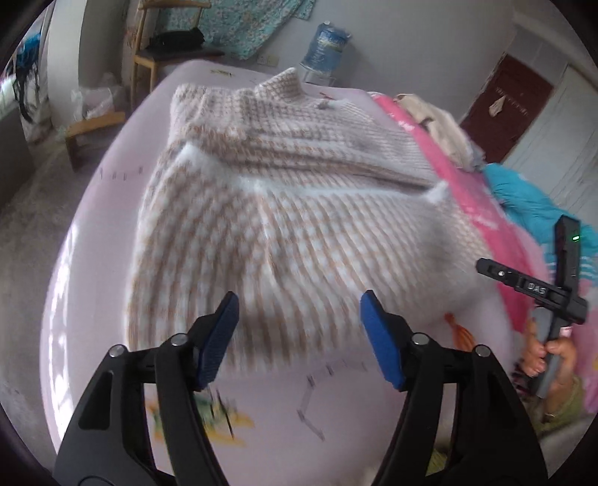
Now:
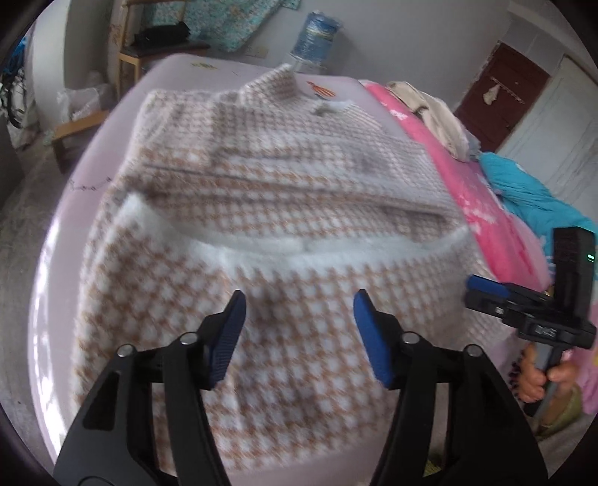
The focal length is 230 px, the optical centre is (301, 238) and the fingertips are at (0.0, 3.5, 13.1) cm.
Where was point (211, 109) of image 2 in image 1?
[239, 100]
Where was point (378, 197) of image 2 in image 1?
[374, 167]
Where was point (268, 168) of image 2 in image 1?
[289, 142]
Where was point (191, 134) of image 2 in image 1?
[225, 118]
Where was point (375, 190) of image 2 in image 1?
[371, 161]
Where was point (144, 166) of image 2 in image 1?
[192, 138]
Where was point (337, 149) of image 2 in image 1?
[339, 133]
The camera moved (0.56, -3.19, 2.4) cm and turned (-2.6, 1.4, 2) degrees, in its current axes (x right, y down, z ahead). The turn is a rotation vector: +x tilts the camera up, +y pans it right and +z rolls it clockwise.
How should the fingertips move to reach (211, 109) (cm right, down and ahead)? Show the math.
Same point in image 1: (239, 100)
Lens distortion: too large to triangulate
Depth ≈ 20.3 cm
Right of the camera ≈ -9.5 cm
Down from the camera ≈ -13.7 cm
From the fingertips = (right, down, depth) - fingertips = (-9.5, -13.7, 20.3) - (0.0, 3.5, 13.1) = (-9.5, -17.2, 7.2) cm
Between the fingers? no
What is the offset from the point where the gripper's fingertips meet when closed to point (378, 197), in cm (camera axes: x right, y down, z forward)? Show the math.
Same point in image 1: (374, 167)
Lens distortion: too large to triangulate
Depth ≈ 22.1 cm
Right of the camera ≈ 7.9 cm
Down from the camera ≈ -4.2 cm
From the fingertips = (right, down, depth) - fingertips = (7.9, -4.2, 22.1) - (0.0, 3.5, 13.1) = (7.9, -7.7, 9.0) cm
Between the fingers? no
